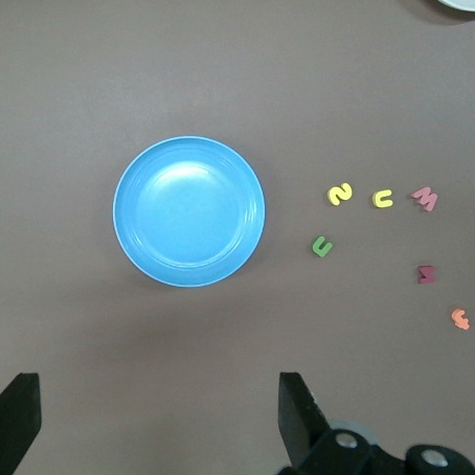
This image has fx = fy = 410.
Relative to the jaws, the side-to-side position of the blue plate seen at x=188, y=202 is 1.3cm right.
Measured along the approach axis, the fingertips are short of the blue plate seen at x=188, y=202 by 38.8cm.
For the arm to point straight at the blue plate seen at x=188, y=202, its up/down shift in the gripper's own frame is 6.3cm up.
